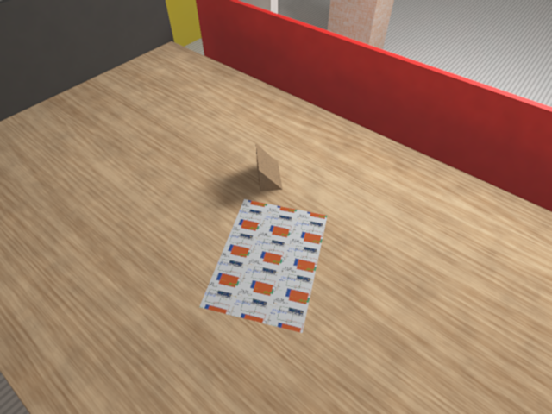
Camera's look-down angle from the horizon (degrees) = 50
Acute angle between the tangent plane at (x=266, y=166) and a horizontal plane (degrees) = 52
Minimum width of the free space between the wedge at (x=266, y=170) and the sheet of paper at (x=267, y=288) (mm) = 35
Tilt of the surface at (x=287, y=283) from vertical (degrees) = 90
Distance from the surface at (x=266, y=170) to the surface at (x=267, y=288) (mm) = 302
